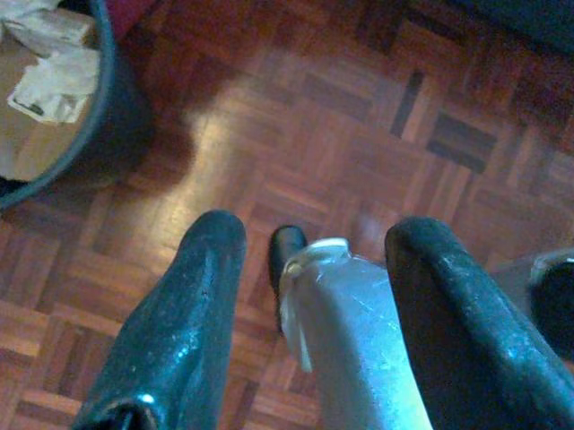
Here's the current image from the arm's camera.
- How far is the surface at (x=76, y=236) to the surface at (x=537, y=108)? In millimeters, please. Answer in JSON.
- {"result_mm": 866}
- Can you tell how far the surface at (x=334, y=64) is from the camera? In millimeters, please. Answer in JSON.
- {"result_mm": 631}
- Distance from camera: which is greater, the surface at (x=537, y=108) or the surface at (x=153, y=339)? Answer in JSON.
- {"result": "surface at (x=537, y=108)"}
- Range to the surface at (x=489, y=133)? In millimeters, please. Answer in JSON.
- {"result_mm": 671}
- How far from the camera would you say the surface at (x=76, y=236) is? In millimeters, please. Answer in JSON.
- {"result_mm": 607}
